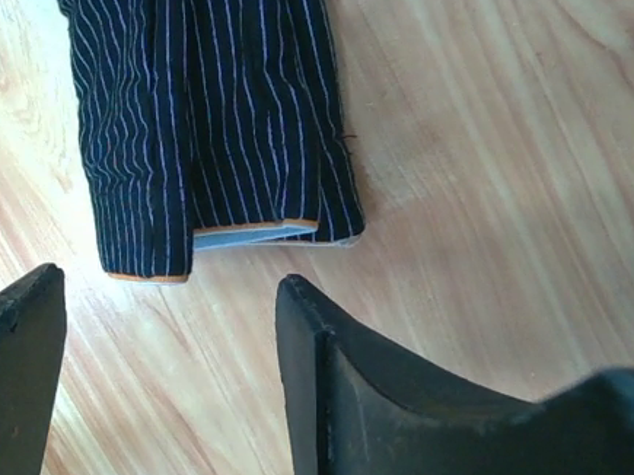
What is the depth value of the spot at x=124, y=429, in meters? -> around 0.285 meters
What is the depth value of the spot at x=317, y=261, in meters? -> around 0.218 meters
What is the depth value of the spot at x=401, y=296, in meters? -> around 0.213 meters
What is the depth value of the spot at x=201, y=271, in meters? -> around 0.236 meters
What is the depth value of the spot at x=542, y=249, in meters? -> around 0.192 meters
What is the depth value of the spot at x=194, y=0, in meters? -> around 0.173 meters
